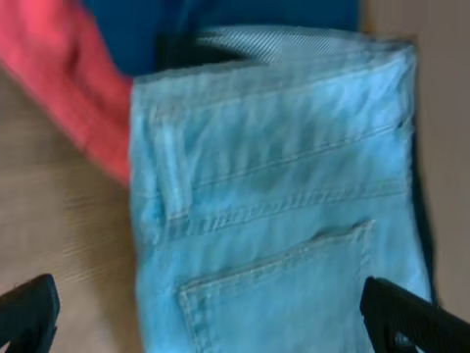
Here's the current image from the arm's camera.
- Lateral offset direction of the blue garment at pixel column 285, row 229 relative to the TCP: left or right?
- Right
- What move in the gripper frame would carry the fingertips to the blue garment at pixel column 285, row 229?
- Right by 4.2 cm; down by 4.0 cm; forward by 9.2 cm
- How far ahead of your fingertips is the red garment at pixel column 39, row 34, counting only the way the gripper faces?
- ~10.8 cm
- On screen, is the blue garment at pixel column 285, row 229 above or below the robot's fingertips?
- Above
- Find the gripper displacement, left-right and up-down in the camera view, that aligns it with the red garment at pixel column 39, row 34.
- Left by 9.3 cm; up by 7.0 cm
